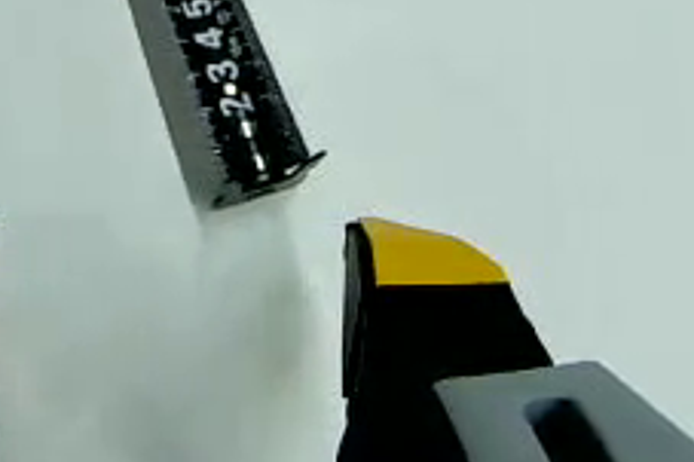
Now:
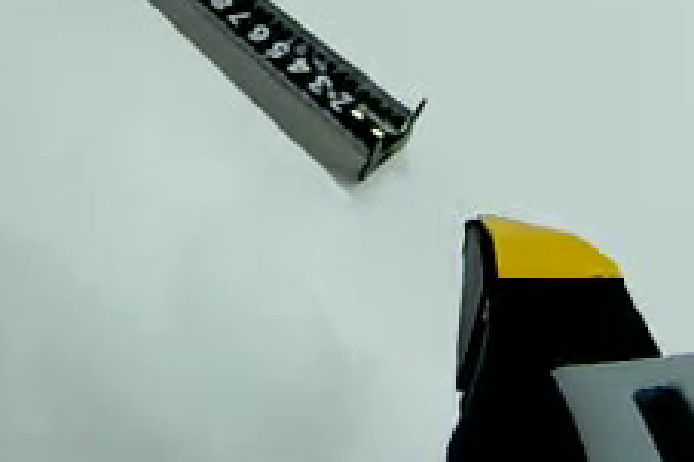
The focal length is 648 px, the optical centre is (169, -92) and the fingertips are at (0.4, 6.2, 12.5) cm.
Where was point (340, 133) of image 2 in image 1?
[214, 142]
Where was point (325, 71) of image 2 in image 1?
[237, 57]
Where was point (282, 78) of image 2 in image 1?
[180, 47]
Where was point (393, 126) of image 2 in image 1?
[282, 162]
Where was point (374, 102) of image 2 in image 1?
[274, 123]
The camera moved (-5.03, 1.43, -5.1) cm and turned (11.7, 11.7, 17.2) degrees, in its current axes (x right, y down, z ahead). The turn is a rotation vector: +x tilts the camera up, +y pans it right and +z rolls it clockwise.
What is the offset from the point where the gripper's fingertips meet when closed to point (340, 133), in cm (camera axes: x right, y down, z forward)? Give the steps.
In image 1: (214, 142)
Lens distortion: large, but it mostly cancels out here
With the camera's turn undone = (214, 142) rotated by (-11.7, -11.7, -17.2) degrees = (176, 296)
Shift in x = 176 - 340 = -164 px
Pixels from centre = 176 - 169 = 7 px
Depth = (focal length * move right - pixels from centre * move ahead) / shift = (648 * (-5.03) - 7 * (-5.1)) / (-164) = (-3259.44 - (-35.7)) / (-164) = -3223.74 / (-164) = 19.7 cm
Right of the camera ~ 5.6 cm
Down from the camera ~ 7.3 cm
From the fingertips = (right, down, depth) - fingertips = (5.6, 7.3, 19.7) - (0.4, 6.2, 12.5) = (5.2, 1.1, 7.2) cm
Is that point where the fingertips would close? no
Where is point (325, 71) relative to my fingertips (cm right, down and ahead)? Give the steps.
In image 1: (237, 57)
Lens distortion: small
With the camera's turn undone = (237, 57) rotated by (-11.7, -11.7, -17.2) degrees = (170, 193)
Shift in x = 170 - 325 = -155 px
Pixels from centre = 170 - 169 = 1 px
Depth = (focal length * move right - pixels from centre * move ahead) / shift = (648 * (-5.03) - 1 * (-5.1)) / (-155) = (-3259.44 - (-5.1)) / (-155) = -3254.34 / (-155) = 21.0 cm
Right of the camera ~ 5.3 cm
Down from the camera ~ 5.5 cm
From the fingertips = (right, down, depth) - fingertips = (5.3, 5.5, 21.0) - (0.4, 6.2, 12.5) = (4.9, -0.7, 8.5) cm
Is that point where the fingertips would close? no
